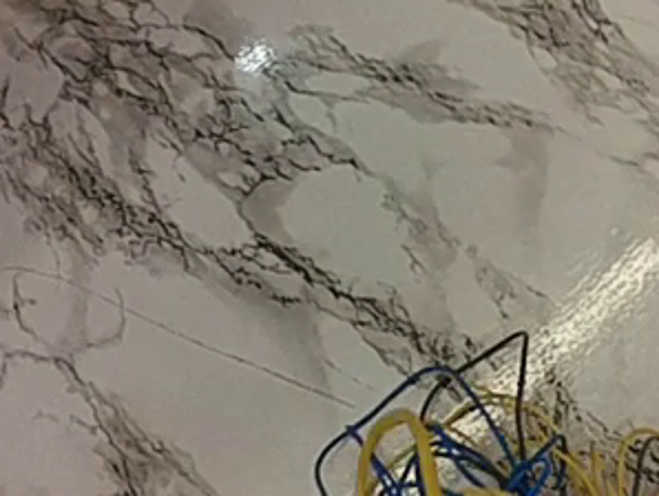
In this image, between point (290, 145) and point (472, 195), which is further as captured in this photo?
point (290, 145)

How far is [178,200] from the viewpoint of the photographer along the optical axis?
34.1 cm

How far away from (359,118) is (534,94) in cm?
7.7

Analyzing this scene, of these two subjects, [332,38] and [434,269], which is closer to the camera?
[434,269]

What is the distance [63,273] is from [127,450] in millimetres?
89

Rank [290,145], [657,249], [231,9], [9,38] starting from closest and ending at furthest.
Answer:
1. [657,249]
2. [290,145]
3. [231,9]
4. [9,38]

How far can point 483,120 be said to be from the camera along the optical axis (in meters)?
0.32

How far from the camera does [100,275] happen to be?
0.34 m

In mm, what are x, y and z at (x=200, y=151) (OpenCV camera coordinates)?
(-60, -43, 345)

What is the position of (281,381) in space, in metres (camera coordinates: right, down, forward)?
(-0.020, 0.054, 0.305)

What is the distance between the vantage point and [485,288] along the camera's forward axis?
0.970 feet

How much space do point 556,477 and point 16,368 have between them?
0.799 ft

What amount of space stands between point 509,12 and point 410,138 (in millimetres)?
76

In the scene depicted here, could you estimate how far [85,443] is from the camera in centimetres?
31.9

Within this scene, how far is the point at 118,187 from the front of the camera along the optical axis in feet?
1.15

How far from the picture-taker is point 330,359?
303 mm

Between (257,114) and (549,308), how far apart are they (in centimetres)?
15.6

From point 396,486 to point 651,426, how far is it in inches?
3.93

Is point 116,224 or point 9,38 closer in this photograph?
point 116,224

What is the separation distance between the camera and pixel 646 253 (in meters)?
0.28

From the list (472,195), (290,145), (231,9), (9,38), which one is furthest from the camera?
(9,38)

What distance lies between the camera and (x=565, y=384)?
278 mm

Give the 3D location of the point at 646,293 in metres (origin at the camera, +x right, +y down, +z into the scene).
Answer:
(0.123, 0.018, 0.279)
